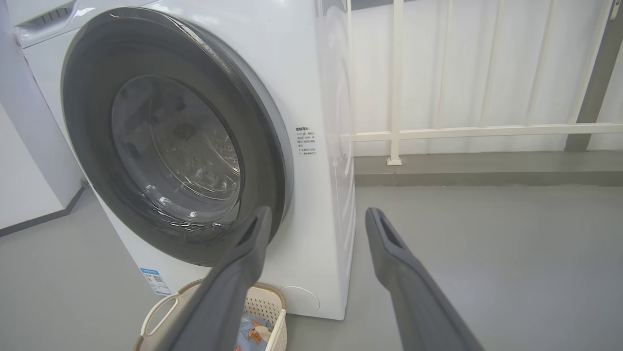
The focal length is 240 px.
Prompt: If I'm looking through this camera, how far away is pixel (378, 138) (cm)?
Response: 117.6

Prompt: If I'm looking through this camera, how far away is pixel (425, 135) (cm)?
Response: 114.1

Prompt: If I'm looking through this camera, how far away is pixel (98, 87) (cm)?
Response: 40.6

